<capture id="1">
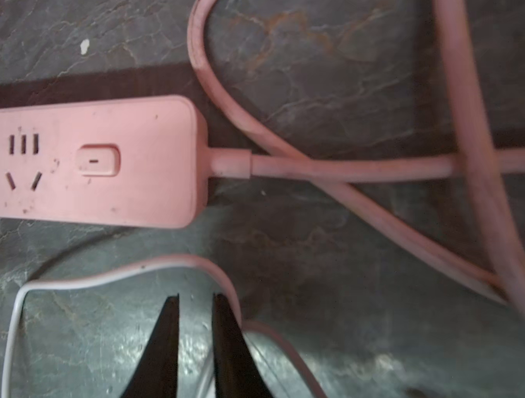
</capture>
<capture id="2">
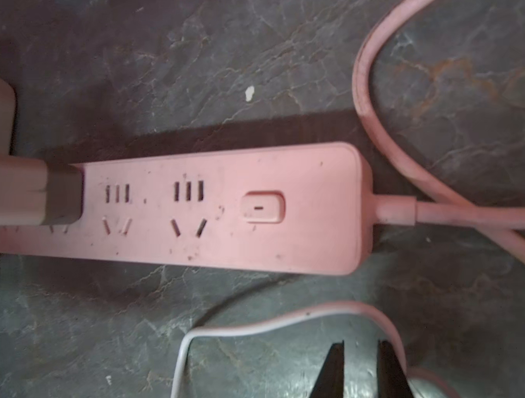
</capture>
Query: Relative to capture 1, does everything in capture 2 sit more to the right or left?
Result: right
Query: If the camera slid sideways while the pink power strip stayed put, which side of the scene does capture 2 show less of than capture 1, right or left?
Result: right
